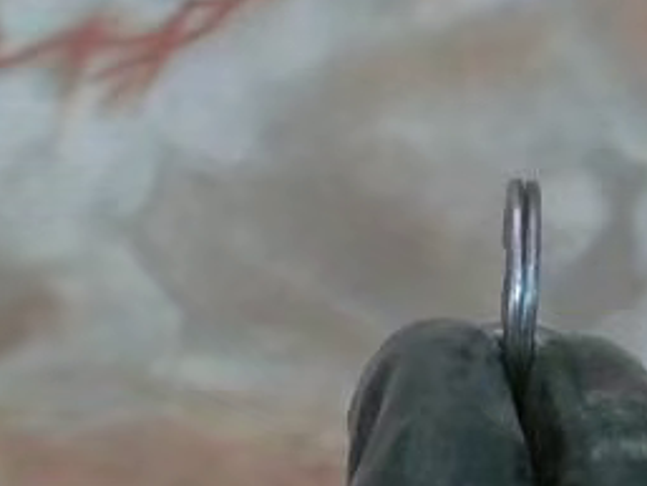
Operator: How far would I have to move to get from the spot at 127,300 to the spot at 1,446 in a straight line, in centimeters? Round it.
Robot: Best guess: 6 cm.
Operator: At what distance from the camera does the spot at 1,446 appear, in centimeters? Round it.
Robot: It's roughly 30 cm from the lens.
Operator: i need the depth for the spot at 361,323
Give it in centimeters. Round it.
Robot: 30 cm or so.
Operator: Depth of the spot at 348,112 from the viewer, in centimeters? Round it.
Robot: It's 27 cm away.
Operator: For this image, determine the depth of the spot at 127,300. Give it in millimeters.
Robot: I'd estimate 285 mm.
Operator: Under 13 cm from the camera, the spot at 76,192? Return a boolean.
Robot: false
